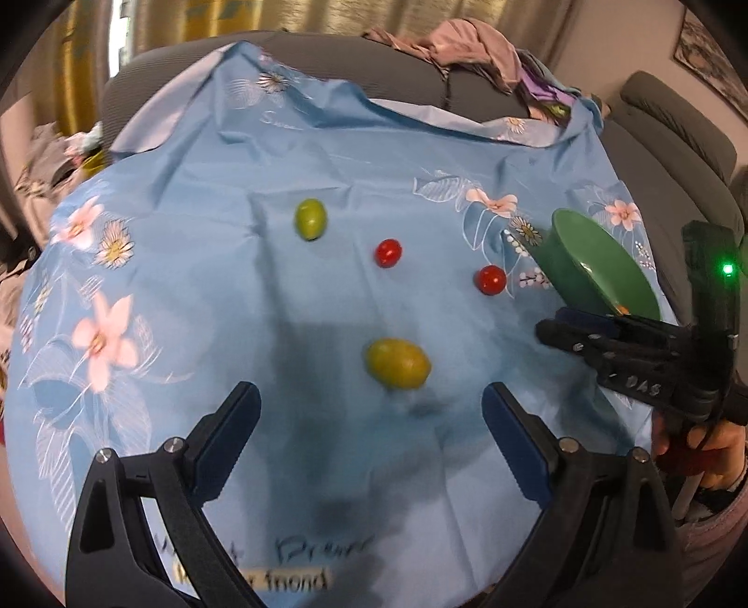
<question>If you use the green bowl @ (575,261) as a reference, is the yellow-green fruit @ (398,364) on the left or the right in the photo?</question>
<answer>left</answer>
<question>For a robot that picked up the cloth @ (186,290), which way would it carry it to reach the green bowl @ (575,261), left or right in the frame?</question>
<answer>right</answer>
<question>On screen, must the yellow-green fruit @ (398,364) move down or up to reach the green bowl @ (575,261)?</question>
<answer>up</answer>
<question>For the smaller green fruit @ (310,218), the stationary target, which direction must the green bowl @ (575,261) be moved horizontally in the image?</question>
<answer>left</answer>
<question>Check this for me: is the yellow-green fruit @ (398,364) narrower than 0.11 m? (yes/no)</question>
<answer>Yes.</answer>
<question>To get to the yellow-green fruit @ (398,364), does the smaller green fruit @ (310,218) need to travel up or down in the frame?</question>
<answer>down</answer>
